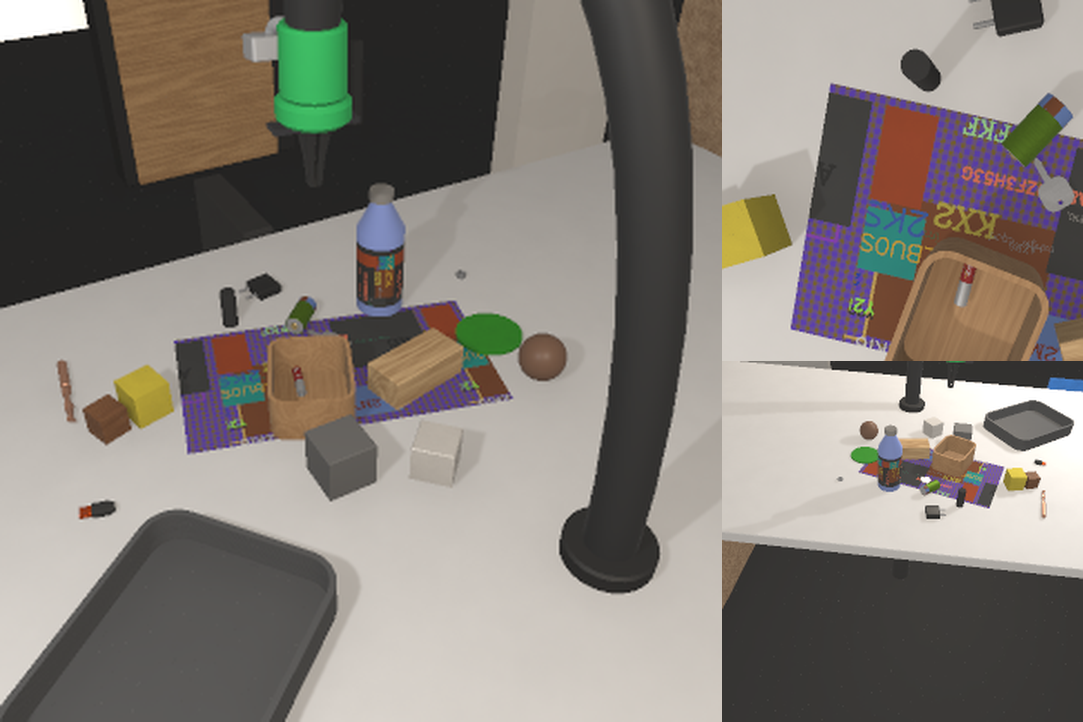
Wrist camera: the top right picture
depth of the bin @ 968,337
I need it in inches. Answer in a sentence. I'd say 14 inches.
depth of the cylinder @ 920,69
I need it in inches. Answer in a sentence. I'd say 12 inches.
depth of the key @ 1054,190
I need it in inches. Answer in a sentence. I'd say 13 inches.
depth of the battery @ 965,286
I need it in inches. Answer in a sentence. I'd say 13 inches.
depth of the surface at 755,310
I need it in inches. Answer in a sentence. I'd say 15 inches.
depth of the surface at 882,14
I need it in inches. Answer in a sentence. I'd say 14 inches.
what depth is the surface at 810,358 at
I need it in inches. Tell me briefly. About 15 inches.
